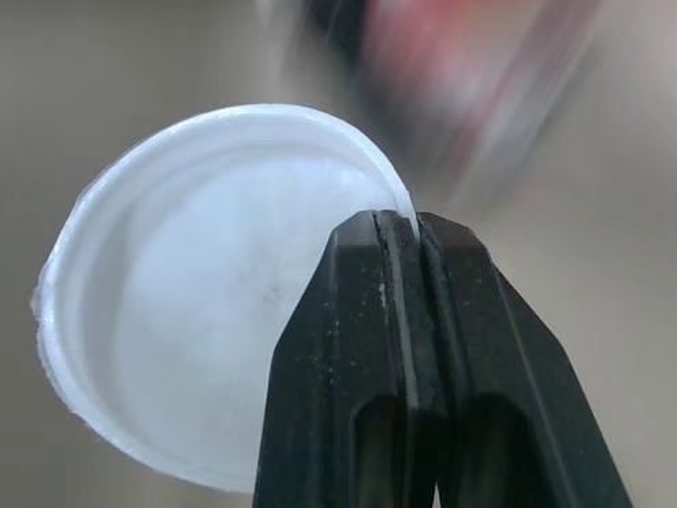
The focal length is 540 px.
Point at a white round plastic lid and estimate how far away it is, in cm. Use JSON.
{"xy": [181, 264], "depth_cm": 10.0}
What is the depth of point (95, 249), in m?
0.092
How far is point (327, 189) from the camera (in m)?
0.105
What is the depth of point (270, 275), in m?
0.103
